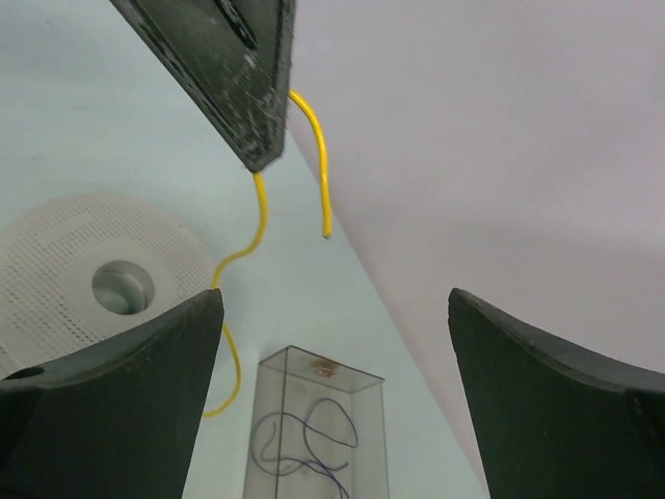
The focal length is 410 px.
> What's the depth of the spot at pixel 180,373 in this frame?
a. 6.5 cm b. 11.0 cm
b
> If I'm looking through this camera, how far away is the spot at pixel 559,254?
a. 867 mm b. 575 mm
b
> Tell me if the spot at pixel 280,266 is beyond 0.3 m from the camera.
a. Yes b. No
a
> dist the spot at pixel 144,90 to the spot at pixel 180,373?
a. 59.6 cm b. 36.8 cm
a
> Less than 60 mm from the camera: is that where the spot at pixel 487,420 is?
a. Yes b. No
b
